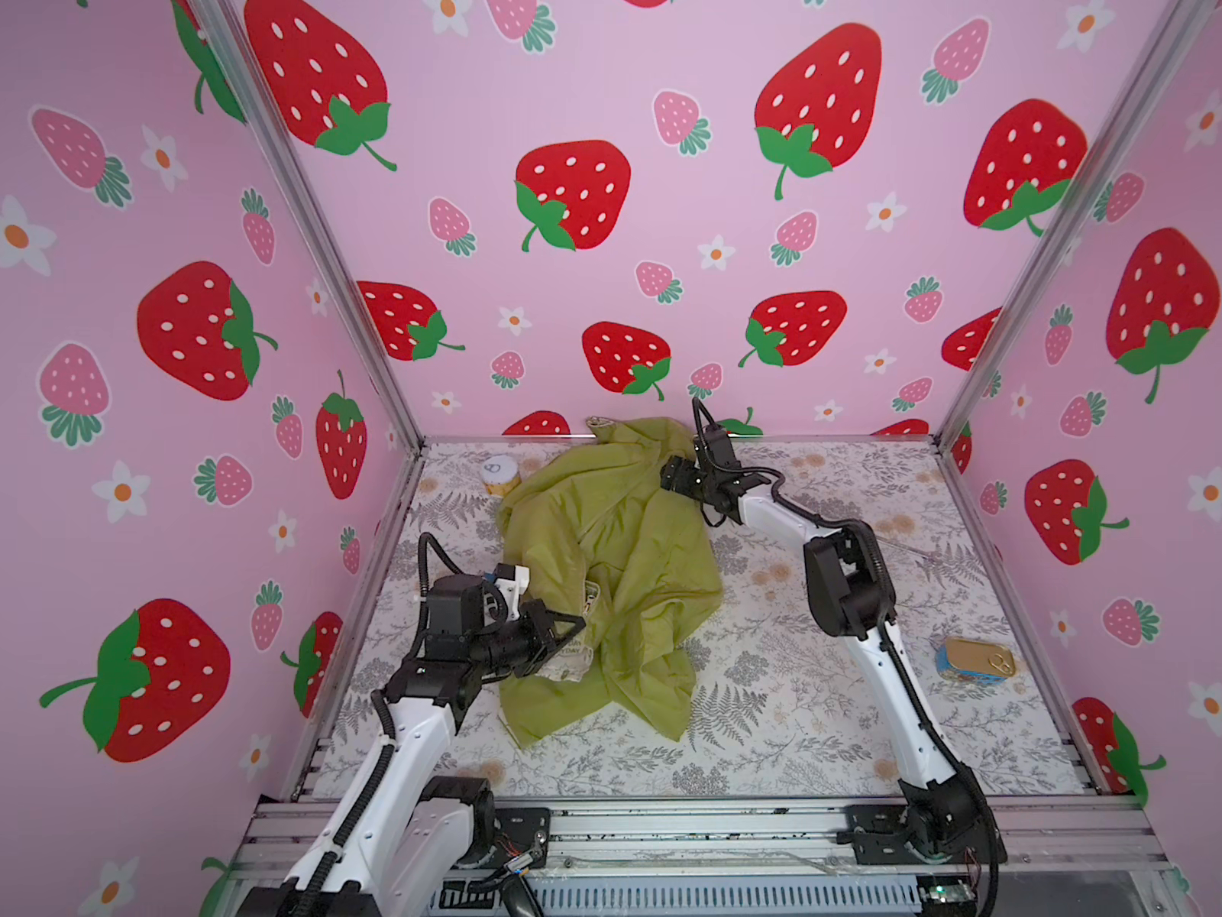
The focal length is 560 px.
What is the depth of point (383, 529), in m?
1.14
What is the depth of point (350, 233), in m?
0.92
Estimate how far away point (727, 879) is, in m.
0.73
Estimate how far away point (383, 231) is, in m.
0.92
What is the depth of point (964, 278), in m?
0.99
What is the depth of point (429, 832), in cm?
58.6
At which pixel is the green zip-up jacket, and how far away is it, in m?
(607, 526), 1.052 m
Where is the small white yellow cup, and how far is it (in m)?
(499, 474), 1.112 m
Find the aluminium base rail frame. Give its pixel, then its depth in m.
(1047, 834), 0.773 m
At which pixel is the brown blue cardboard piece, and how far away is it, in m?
(978, 662), 0.880 m
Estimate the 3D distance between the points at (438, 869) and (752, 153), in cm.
100.5
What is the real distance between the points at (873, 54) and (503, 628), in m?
0.90
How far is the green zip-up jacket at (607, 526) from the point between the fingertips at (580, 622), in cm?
27.8
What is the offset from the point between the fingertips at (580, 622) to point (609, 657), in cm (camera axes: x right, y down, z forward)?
3.5, 7.3, 7.7
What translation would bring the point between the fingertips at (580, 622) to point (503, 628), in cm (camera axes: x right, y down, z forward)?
-8.6, -1.4, -9.3
